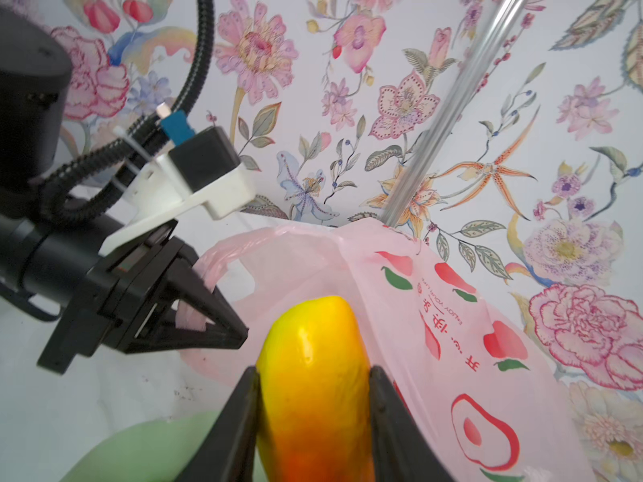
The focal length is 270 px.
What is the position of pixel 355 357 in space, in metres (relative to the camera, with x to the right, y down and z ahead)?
(0.010, 0.032, 0.082)

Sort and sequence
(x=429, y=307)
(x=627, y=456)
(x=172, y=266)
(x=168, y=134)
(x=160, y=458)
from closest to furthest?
(x=168, y=134) < (x=172, y=266) < (x=160, y=458) < (x=429, y=307) < (x=627, y=456)

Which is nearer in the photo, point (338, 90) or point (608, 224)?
point (608, 224)

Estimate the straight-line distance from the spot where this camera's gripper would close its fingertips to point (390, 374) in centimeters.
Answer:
14.4

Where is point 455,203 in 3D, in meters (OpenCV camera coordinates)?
(0.314, -0.086, 0.643)

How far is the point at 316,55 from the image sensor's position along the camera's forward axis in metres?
0.505

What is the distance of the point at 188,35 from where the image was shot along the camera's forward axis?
0.428m

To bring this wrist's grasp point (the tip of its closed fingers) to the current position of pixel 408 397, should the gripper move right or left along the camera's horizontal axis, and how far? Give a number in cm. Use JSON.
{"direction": "right", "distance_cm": 7.0}

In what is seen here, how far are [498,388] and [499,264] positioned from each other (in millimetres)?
349

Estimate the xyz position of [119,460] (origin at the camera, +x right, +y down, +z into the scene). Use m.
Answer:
(-0.137, 0.139, 0.183)

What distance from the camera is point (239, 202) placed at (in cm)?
15.8

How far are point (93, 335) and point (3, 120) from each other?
0.334 ft

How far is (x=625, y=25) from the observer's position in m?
0.422

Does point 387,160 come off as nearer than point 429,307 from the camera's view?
No

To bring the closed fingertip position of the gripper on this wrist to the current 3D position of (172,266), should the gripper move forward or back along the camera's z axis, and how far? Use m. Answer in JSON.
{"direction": "forward", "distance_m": 0.073}

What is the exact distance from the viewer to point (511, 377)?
0.279 meters

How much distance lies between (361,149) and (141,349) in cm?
59.4

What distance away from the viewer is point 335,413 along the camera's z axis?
0.246 feet

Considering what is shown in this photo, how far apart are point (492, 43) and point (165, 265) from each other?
74.8 centimetres

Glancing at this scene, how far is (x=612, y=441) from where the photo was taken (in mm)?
405

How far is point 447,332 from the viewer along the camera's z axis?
0.302 metres

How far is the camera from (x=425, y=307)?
313 millimetres

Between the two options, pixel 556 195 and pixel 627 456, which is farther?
pixel 556 195

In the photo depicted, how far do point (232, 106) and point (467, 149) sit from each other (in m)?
0.527

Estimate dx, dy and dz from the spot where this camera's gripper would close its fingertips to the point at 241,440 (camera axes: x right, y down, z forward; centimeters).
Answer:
(-1.5, 0.1, -2.7)

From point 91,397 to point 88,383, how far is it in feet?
0.045

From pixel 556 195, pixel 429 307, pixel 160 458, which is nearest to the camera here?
pixel 160 458
